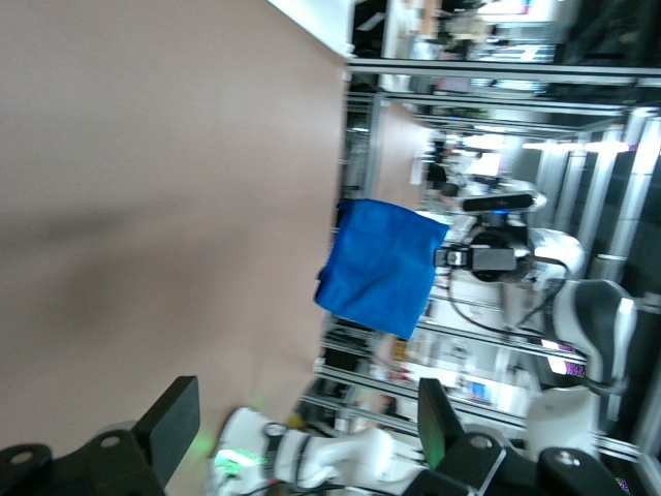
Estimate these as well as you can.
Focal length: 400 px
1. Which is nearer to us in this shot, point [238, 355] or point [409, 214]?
point [409, 214]
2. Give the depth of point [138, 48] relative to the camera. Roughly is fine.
540 mm
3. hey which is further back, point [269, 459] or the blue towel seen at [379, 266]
point [269, 459]
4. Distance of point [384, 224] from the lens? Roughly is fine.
544 mm
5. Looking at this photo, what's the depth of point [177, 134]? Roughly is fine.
640 mm
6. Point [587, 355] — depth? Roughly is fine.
609 mm
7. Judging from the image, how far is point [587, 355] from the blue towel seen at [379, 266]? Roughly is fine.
364 mm
